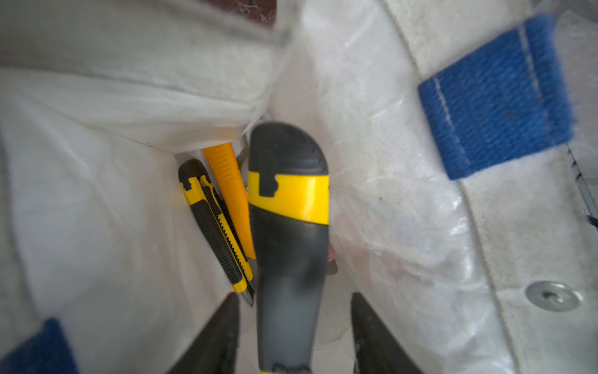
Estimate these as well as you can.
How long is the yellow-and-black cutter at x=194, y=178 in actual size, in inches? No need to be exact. Looks like 6 inches.
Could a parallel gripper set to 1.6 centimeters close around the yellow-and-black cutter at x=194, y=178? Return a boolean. False
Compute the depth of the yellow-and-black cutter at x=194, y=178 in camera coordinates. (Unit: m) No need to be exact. The yellow-and-black cutter at x=194, y=178 sits about 0.21 meters away.
